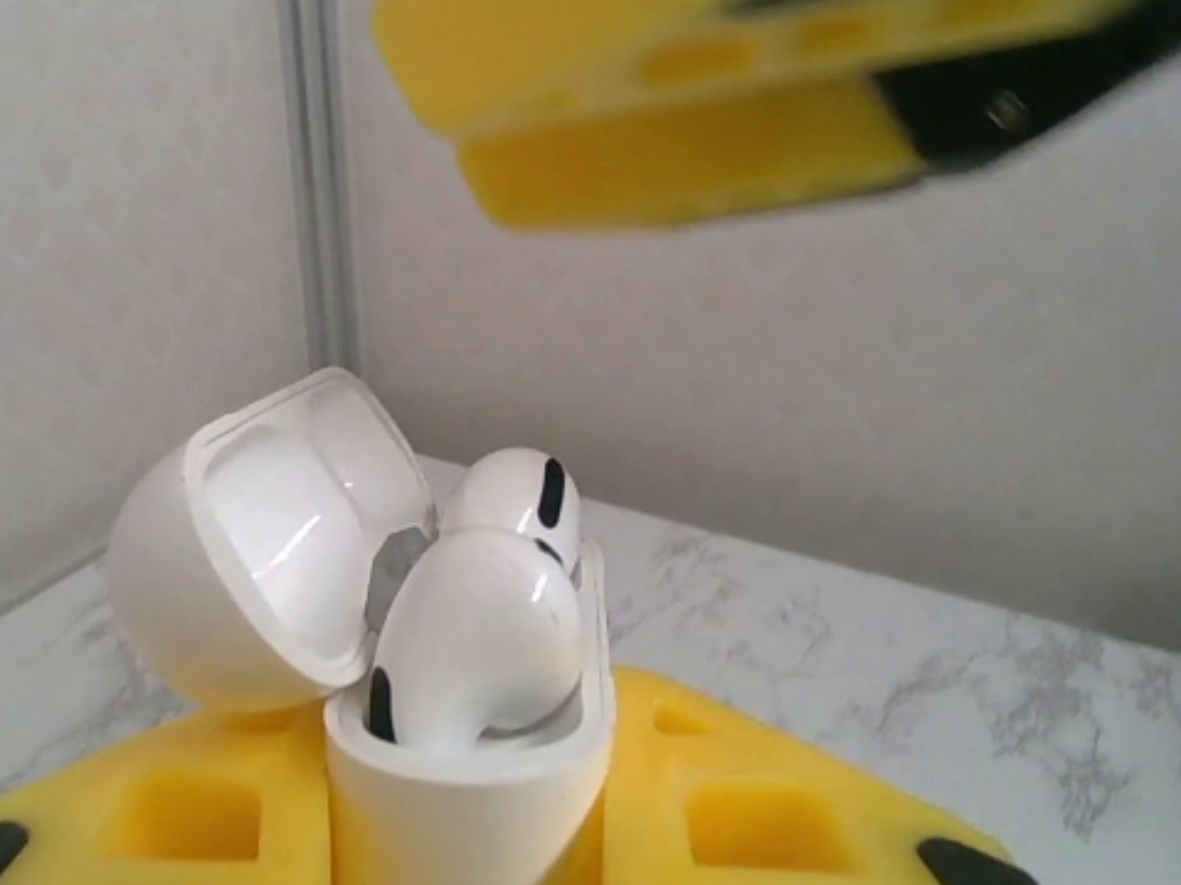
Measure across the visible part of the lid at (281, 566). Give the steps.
Physical span: about 2.2 cm
Endpoints: (209, 423), (342, 687)
Span in pixels = sqrt((342 - 209)^2 + (687 - 423)^2) = 296 px
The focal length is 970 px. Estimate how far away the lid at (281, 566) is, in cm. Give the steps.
Distance from the camera = focal length * physical span / span in pixels = 970 * 2.2 / 296 = 7.2 cm
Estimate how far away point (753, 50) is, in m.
0.082
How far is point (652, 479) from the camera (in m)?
0.788
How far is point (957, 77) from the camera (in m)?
0.128
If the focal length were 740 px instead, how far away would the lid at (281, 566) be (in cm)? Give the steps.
Distance from the camera = focal length * physical span / span in pixels = 740 * 2.2 / 296 = 5.5 cm
